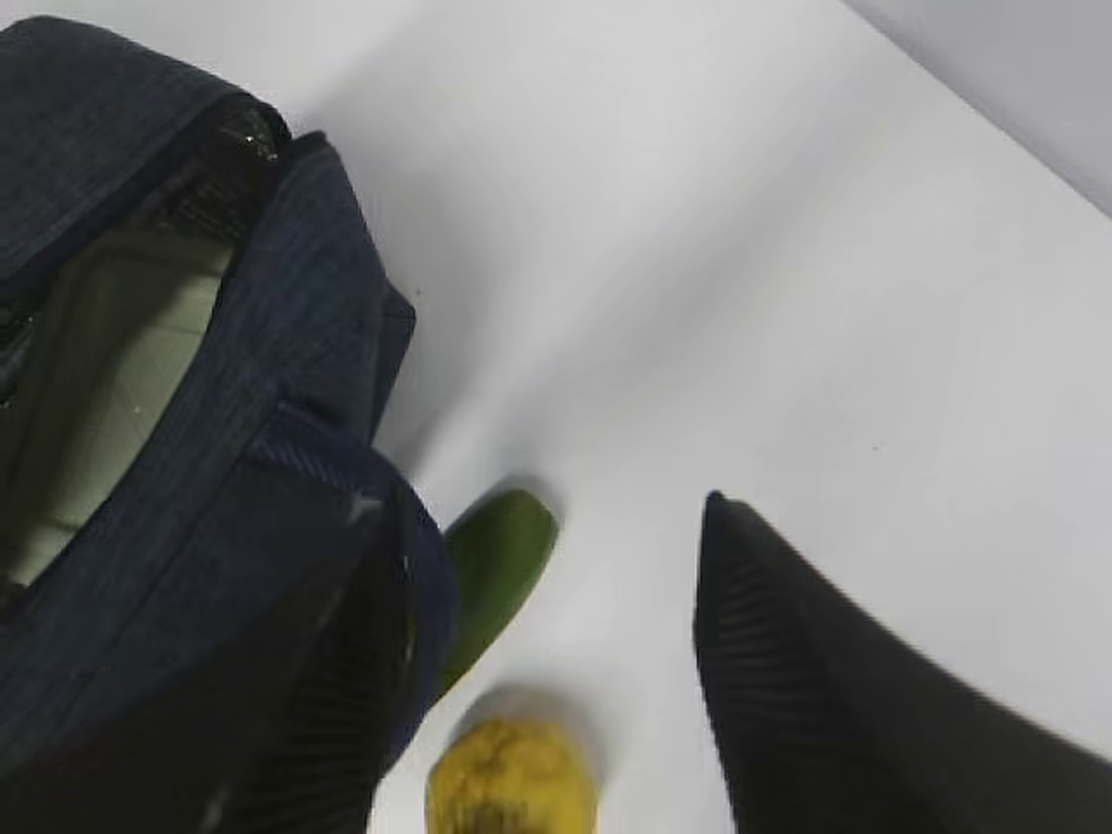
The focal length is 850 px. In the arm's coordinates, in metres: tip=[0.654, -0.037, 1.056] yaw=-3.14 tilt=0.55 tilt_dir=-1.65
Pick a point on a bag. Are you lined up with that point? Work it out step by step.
Bag: pixel (179, 294)
Spot straight below the gripper: (513, 514)
Error right in the picture ~ -0.124 m
Error up in the picture ~ 0.083 m
Picture right, in the arm's axes = (cos(yaw), sin(yaw)) = (cos(-3.14), sin(-3.14)) = (-1.000, -0.002)
Picture up, in the arm's axes = (-sin(yaw), cos(yaw)) = (0.002, -1.000)
Move = error right * picture right + error up * picture up = -0.124 * (-1.000, -0.002) + 0.083 * (0.002, -1.000) = (0.124, -0.083) m
Target = tip + move = (0.654, -0.037) + (0.124, -0.083) = (0.778, -0.120) m
Length of the move = sqrt(0.124**2 + (-0.083)**2) = 0.149 m
Lined up (within 0.02 m)? 0.149 >= 0.02, so no
